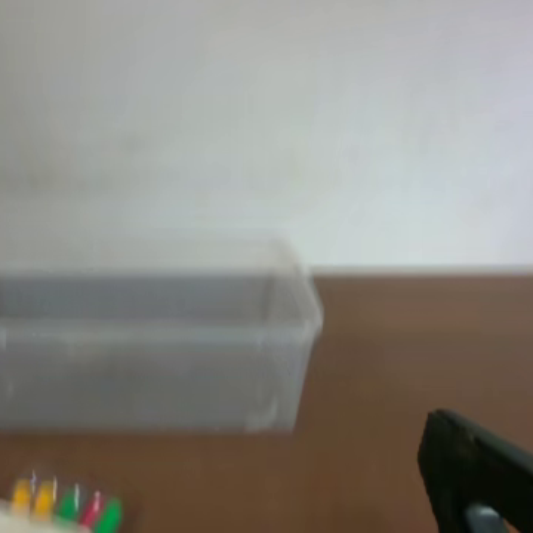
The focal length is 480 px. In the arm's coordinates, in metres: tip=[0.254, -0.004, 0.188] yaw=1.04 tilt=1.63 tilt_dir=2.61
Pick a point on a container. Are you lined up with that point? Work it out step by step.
Container: pixel (131, 348)
Where the gripper would land if lowered vertically: below the image
Error right in the image ≈ -0.043 m
Error up in the image ≈ 0.213 m
Image right, in the arm's axes = (cos(yaw), sin(yaw)) = (cos(1.04), sin(1.04)) = (0.506, 0.862)
Image up, in the arm's axes = (-sin(yaw), cos(yaw)) = (-0.862, 0.506)
Move = error right × image right + error up × image up = -0.043 × (0.506, 0.862) + 0.213 × (-0.862, 0.506) = (-0.205, 0.071) m
Target = tip + move = (0.254, -0.004) + (-0.205, 0.071) = (0.049, 0.067) m
Length of the move = √((-0.205)² + 0.071²) = 0.217 m
Lined up (within 0.02 m)? 0.217 ≥ 0.02, so no
